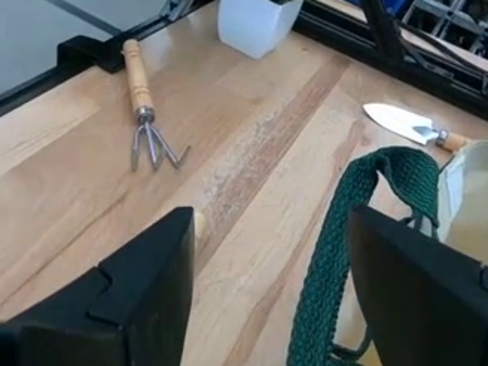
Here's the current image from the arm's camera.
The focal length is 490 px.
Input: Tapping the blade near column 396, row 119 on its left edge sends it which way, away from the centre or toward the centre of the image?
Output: away from the centre
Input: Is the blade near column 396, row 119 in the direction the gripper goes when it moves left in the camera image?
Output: no
